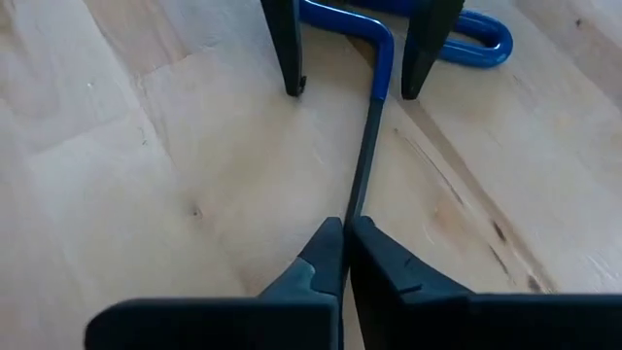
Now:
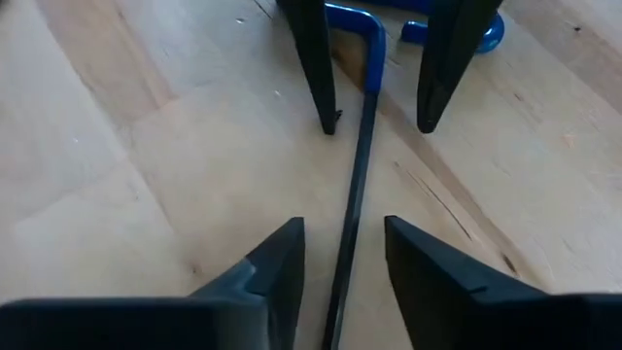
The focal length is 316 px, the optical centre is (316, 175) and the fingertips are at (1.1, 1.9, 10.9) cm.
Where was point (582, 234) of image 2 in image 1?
[570, 208]
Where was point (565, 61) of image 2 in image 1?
[565, 51]
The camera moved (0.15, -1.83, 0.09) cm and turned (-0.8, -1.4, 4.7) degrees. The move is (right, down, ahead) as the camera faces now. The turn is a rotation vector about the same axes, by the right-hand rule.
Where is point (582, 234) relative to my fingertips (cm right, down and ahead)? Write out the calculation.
In image 1: (570, 208)
Lens distortion: small
Without the rotation = (570, 208) rotated by (0.8, 1.4, -4.7) degrees = (584, 183)
Shift in y = 183 − 234 = -51 px
Pixels from centre = 183 − 175 = 8 px
Depth = (focal length × move down − pixels from centre × move ahead) / shift = (316 × (-1.83) − 8 × 0.09) / (-51) = (-578.28 − 0.72) / (-51) = -579 / (-51) = 11.4 cm
Right of the camera = (x − centre x) × depth / focal length = (582 − 316) × 11.4 / 316 = 9.6 cm
Down from the camera = (y − centre y) × depth / focal length = (234 − 175) × 11.4 / 316 = 2.1 cm
Offset = (right, down, depth) − fingertips = (9.6, 2.1, 11.4) − (1.1, 1.9, 10.9) = (8.5, 0.2, 0.5) cm
Between the fingers? no
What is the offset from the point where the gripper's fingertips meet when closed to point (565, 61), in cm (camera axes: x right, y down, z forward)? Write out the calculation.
In image 1: (565, 51)
Lens distortion: small
Without the rotation = (565, 51) rotated by (0.8, 1.4, -4.7) degrees = (568, 23)
Shift in y = 23 − 61 = -38 px
Pixels from centre = 23 − 175 = -152 px
Depth = (focal length × move down − pixels from centre × move ahead) / shift = (316 × (-1.83) − (-152) × 0.09) / (-38) = (-578.28 − (-13.68)) / (-38) = -564.6 / (-38) = 14.9 cm
Right of the camera ≈ 11.9 cm
Down from the camera ≈ -5.4 cm
Offset = (right, down, depth) − fingertips = (11.9, -5.4, 14.9) − (1.1, 1.9, 10.9) = (10.8, -7.3, 4.0) cm
Between the fingers? no
